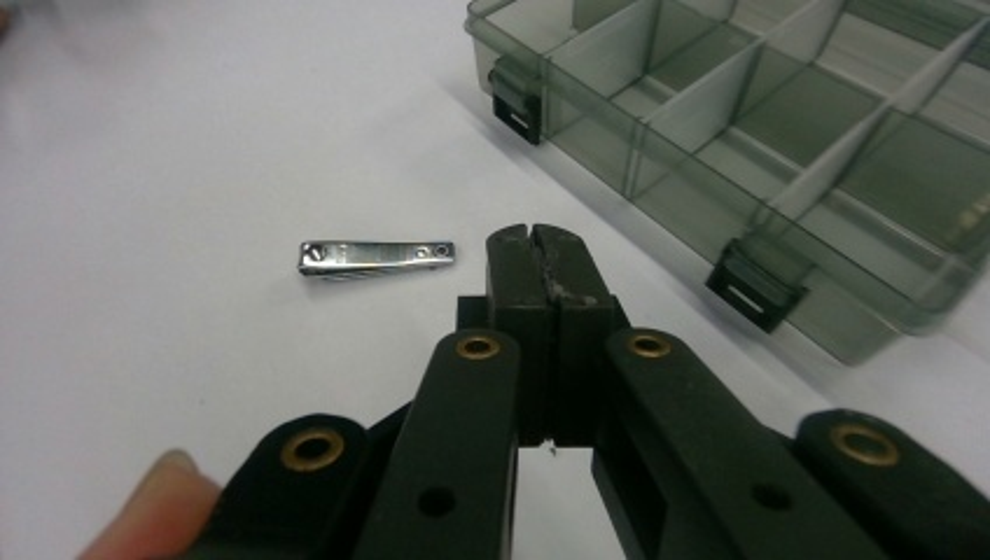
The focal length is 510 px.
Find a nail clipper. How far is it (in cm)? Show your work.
Position in the image: (377, 255)
Edges: (300, 260), (454, 260)
Apparent size = 454 − 300 = 154 px
Actual size ≈ 5.6 cm
Depth = focal length × actual size / apparent size = 510 × 5.6 / 154 = 18.5 cm
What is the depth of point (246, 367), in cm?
17.6
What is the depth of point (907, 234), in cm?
18.2
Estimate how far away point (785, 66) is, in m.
0.180
